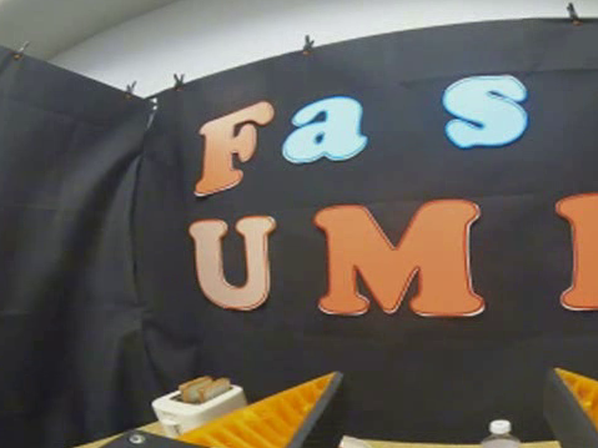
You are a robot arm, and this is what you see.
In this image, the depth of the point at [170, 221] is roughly 118 cm.
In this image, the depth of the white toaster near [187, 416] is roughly 68 cm.
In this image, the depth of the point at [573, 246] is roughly 64 cm.
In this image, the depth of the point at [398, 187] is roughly 83 cm.
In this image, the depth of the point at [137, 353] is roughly 108 cm.
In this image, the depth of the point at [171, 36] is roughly 169 cm.
